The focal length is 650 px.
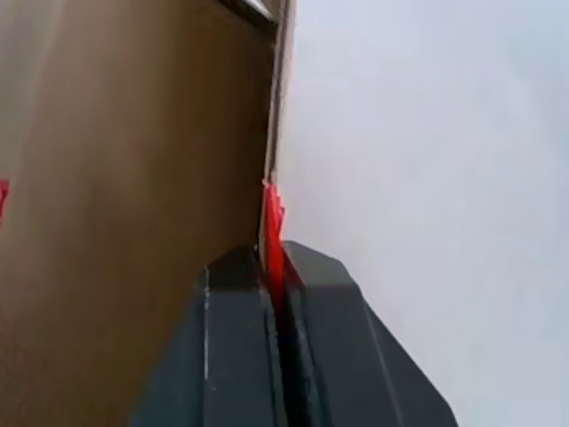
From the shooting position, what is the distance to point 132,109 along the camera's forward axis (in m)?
0.114

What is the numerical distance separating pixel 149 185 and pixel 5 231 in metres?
0.025

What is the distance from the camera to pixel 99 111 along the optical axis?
0.110m

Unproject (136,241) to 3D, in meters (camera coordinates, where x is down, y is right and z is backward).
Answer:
(0.005, -0.025, -0.106)

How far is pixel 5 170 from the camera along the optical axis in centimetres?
10.1

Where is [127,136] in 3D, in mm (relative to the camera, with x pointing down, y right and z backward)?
(-14, -27, -112)

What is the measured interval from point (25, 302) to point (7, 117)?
0.115 feet

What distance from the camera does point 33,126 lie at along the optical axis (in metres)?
0.102

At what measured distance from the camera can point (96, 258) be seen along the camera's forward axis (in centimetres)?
10.2

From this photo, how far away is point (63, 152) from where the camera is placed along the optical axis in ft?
0.341

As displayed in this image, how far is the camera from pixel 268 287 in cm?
8.1

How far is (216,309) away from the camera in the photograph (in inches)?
2.77

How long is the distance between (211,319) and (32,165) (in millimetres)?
49

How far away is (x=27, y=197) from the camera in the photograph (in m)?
0.099

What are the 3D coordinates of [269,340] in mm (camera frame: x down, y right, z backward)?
(13, -2, -67)
